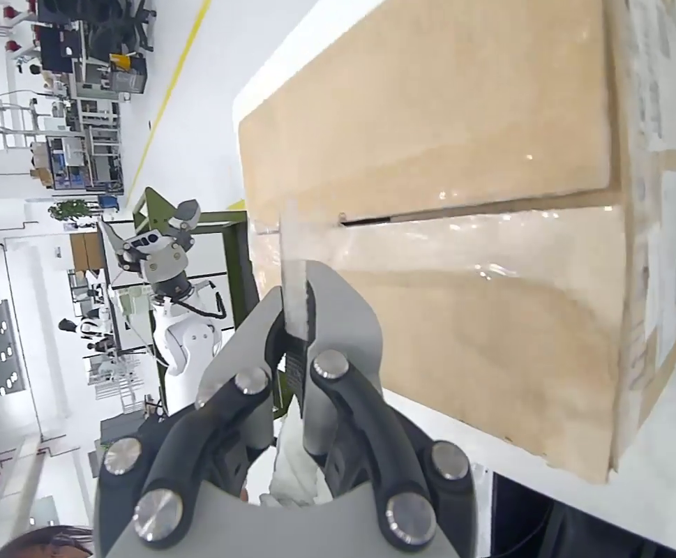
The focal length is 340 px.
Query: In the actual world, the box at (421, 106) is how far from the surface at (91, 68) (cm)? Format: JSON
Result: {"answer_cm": 526.1}
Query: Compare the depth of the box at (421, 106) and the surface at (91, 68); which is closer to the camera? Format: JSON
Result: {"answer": "box at (421, 106)"}
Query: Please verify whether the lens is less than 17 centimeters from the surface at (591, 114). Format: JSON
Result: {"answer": true}
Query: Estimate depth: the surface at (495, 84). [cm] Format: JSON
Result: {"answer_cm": 14.7}
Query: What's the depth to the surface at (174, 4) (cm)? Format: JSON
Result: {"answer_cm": 263.5}
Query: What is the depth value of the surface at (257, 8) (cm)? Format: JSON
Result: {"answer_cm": 167.1}
